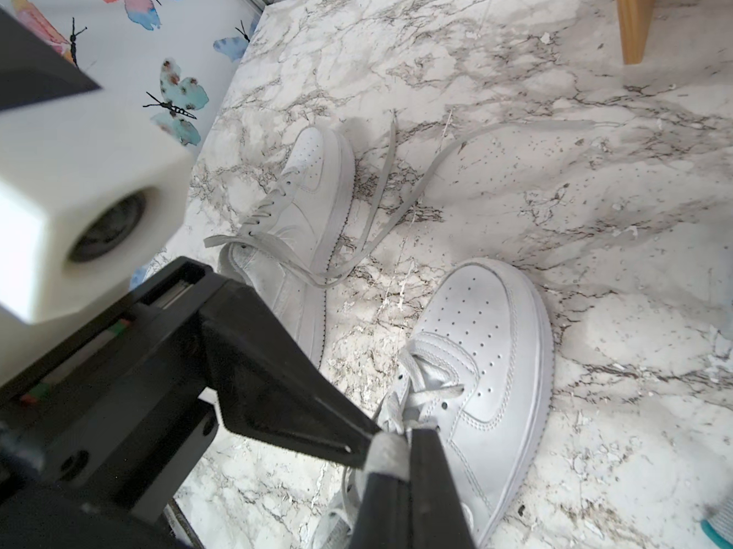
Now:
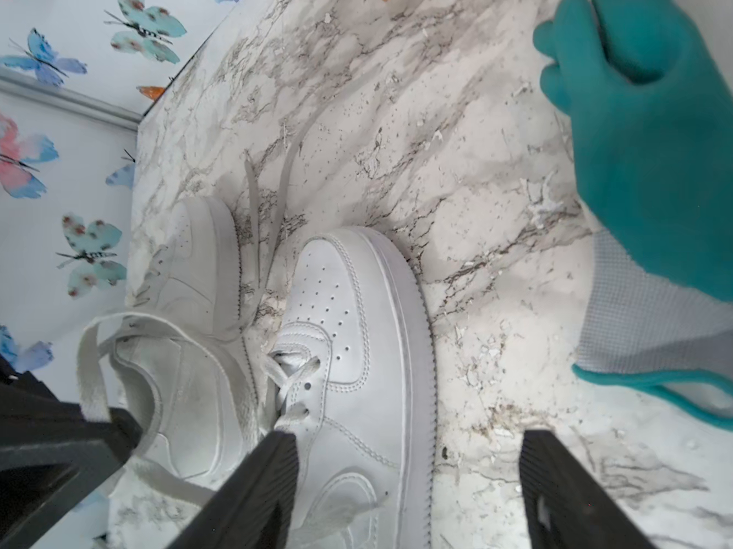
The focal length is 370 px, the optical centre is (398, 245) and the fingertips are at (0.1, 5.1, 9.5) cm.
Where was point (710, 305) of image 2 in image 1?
out of view
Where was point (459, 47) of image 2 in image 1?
[694, 162]
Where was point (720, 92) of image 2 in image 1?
out of view
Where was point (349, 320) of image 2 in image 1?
[499, 365]
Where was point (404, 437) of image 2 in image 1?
[506, 488]
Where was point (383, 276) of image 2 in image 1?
[536, 338]
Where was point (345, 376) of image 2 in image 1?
[479, 413]
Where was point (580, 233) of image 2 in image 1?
out of view
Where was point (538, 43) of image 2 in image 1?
out of view
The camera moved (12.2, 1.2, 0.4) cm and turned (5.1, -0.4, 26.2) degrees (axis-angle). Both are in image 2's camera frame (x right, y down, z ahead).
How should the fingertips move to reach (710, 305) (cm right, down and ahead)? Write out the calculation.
Match in image 1: out of view, so can't triangulate
Depth ≈ 14.7 cm
Right of the camera ≈ 12.4 cm
Down from the camera ≈ 2.2 cm
From the fingertips = (right, down, depth) - fingertips = (12.4, 2.2, 14.7) - (0.1, 5.1, 9.5) = (12.3, -2.9, 5.2) cm
Between the fingers? no
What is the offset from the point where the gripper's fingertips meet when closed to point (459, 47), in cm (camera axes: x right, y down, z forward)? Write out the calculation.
Match in image 1: (694, 162)
Lens distortion: small
Without the rotation = (694, 162) rotated by (-5.1, 0.4, -26.2) degrees = (631, 76)
Disparity in x = 631 - 459 = 172 px
Pixels from centre = 631 - 398 = 233 px
Depth = (focal length · move right - pixels from centre · move ahead) / disparity = (370 · 12.2 - 233 · 0.4) / 172 = (4514 - 93.2) / 172 = 4420.8 / 172 = 25.7 cm
Right of the camera ≈ 4.3 cm
Down from the camera ≈ -12.8 cm
From the fingertips = (right, down, depth) - fingertips = (4.3, -12.8, 25.7) - (0.1, 5.1, 9.5) = (4.2, -17.9, 16.2) cm
Between the fingers? no
